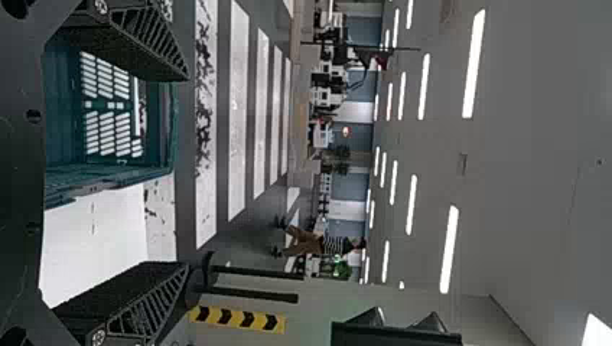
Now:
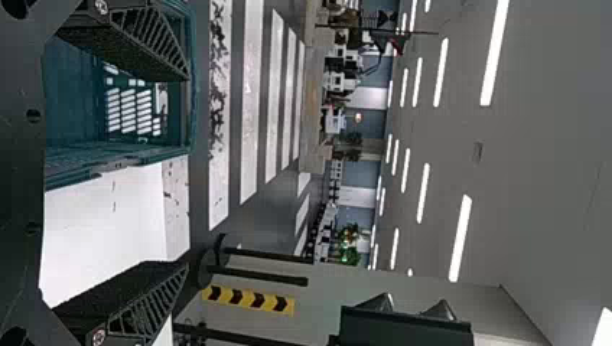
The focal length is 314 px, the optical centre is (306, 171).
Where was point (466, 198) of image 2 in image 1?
[454, 208]
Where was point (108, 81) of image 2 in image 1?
[87, 104]
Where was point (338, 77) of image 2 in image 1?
[324, 92]
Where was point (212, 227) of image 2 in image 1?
[200, 245]
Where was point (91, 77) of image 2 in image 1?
[69, 100]
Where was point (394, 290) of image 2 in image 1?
[385, 304]
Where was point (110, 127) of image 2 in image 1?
[88, 150]
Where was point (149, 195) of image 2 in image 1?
[130, 216]
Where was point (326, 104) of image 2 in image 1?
[314, 119]
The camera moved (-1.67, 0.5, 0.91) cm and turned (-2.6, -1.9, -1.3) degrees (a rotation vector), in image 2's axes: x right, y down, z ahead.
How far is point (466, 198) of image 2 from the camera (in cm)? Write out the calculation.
Same point in image 1: (454, 208)
Lens distortion: small
With the camera's turn undone = (454, 208) rotated by (2.6, 1.9, 1.3) degrees = (465, 198)
Disparity in x = 465 - 466 = -1 px, too small to triangulate
Estimated depth ~ 403.5 cm
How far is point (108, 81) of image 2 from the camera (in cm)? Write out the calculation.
Same point in image 1: (87, 104)
Lens distortion: small
With the camera's turn undone = (87, 104) rotated by (2.6, 1.9, 1.3) degrees = (102, 86)
Disparity in x = 102 - 108 = -6 px, too small to triangulate
Estimated depth ~ 47.4 cm
